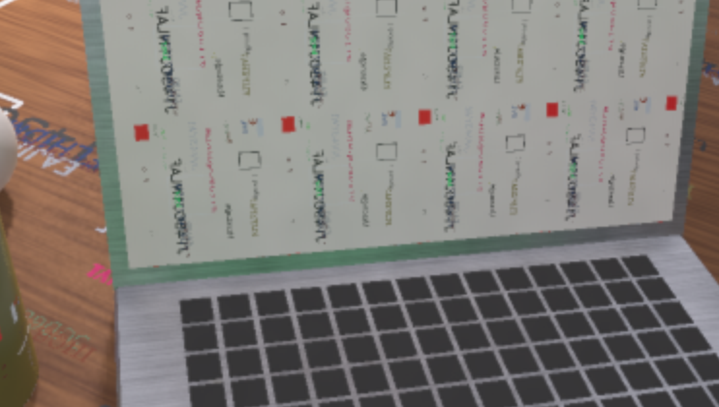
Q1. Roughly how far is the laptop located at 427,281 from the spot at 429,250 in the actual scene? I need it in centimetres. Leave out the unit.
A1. 2.2

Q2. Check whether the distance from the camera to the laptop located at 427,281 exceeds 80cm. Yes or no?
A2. No

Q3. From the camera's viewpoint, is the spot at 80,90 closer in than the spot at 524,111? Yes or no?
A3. No

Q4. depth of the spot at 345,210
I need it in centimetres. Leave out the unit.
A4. 45.3

